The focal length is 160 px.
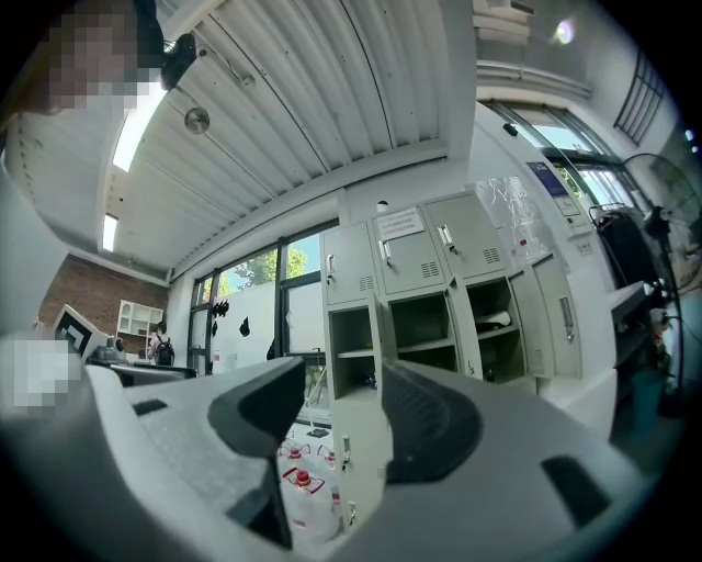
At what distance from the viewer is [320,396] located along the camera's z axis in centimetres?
140.7

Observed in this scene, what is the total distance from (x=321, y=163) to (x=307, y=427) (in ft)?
8.630

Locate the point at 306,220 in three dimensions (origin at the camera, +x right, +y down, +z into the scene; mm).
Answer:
(-453, -720, 1880)

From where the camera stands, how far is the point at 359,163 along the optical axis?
1508mm

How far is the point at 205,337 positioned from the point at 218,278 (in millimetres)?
1089

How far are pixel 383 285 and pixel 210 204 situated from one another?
7.694 ft

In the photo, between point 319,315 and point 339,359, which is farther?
point 319,315

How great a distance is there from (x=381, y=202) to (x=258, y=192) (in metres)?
1.600

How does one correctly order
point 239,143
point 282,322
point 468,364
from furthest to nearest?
point 282,322 → point 239,143 → point 468,364

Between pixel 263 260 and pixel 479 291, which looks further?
pixel 263 260

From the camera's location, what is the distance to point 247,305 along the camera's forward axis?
2.137 metres

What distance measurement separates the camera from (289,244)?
2.143 metres

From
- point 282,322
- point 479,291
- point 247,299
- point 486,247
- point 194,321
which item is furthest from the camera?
point 194,321

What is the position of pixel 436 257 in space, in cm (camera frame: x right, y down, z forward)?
(40.9, -10.5, 68.6)

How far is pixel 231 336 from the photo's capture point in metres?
2.095

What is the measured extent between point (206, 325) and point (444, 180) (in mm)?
3814

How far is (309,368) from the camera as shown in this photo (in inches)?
59.58

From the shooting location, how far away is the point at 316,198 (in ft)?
5.644

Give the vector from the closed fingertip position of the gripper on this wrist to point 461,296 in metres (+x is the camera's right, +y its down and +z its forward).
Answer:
(0.328, -0.008, 0.296)

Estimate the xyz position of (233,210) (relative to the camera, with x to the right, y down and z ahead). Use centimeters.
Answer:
(-148.2, -93.9, 186.9)

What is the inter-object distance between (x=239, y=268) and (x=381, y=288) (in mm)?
2574

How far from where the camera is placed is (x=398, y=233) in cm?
78.5

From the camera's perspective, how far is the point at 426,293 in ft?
2.178

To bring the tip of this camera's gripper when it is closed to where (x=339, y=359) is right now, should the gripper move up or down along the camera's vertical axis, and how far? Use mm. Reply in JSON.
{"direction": "down", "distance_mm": 344}

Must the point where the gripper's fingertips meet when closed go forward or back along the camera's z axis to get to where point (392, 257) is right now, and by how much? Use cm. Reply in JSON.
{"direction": "forward", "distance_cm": 66.0}

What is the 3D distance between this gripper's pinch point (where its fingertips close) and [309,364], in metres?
1.649

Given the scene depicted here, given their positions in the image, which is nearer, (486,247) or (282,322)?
(486,247)
